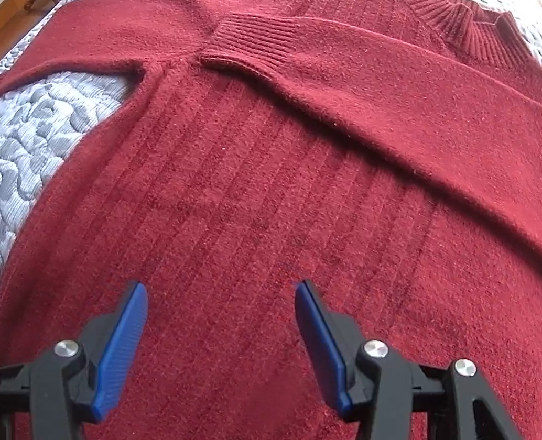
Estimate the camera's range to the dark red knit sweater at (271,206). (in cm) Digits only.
19.8
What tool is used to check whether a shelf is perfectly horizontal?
A spirit level
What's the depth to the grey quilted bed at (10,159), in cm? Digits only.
18.4
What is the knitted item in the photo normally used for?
It is worn on the upper body to keep a person warm.
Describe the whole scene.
A dark red knit sweater is laid out on a pale grey quilted cover, with one sleeve folded across its front. Two dark gripper fingers with blue pads reach in from the bottom of the view.
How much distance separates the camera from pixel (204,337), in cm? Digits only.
16.9
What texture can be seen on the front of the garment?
It has raised vertical ribs knitted into the fabric.
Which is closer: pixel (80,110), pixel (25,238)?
pixel (25,238)
